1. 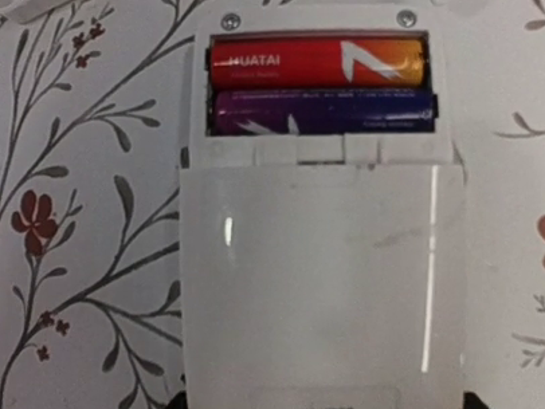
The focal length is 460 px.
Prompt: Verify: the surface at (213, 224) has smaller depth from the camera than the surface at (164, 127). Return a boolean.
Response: true

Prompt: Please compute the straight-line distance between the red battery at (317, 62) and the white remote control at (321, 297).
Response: 1.8 inches

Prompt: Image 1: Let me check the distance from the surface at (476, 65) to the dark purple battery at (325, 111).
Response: 1.6 inches

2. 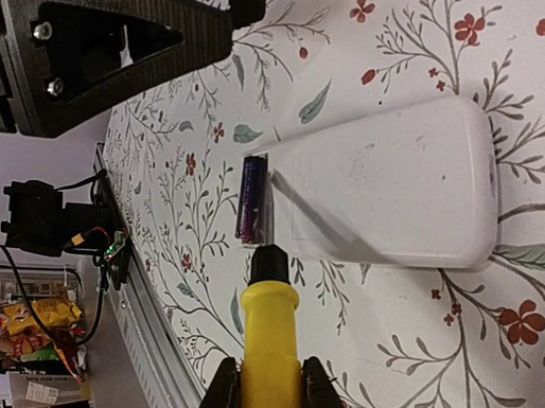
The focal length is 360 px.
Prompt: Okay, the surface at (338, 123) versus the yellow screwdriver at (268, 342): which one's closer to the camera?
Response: the yellow screwdriver at (268, 342)

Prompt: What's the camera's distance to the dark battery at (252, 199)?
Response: 6.7 inches

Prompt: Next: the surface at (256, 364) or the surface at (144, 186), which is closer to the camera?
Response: the surface at (256, 364)

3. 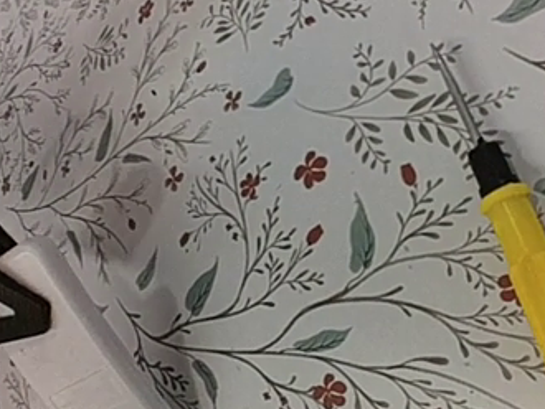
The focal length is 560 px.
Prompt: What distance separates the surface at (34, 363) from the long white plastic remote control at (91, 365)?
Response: 1.2 inches

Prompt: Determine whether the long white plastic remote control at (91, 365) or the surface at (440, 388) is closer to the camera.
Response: the surface at (440, 388)

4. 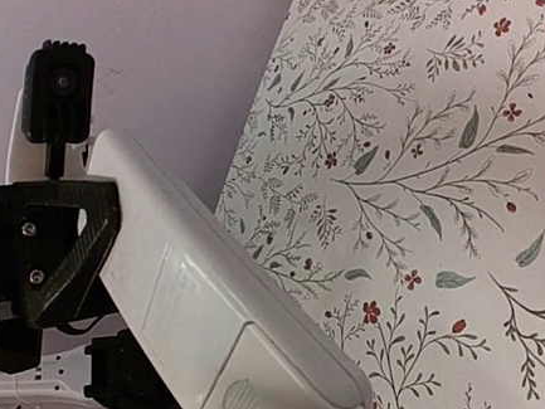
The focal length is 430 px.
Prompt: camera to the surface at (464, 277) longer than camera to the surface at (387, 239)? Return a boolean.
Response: false

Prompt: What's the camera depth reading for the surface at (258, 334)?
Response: 3.7 inches

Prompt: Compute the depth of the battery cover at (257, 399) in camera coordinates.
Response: 3.8 inches

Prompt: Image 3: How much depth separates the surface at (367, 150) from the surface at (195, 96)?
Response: 3.1 inches

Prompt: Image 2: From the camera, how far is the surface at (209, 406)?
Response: 2.7 inches

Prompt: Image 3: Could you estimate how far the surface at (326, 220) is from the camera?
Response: 9.4 inches

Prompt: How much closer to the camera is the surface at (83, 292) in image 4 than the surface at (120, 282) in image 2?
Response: 9.7 inches

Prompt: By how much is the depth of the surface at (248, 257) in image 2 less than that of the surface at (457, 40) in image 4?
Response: 4.3 inches

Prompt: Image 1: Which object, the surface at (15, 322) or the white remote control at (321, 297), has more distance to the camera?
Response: the surface at (15, 322)

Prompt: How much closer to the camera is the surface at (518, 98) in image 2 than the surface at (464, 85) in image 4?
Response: 8.1 inches

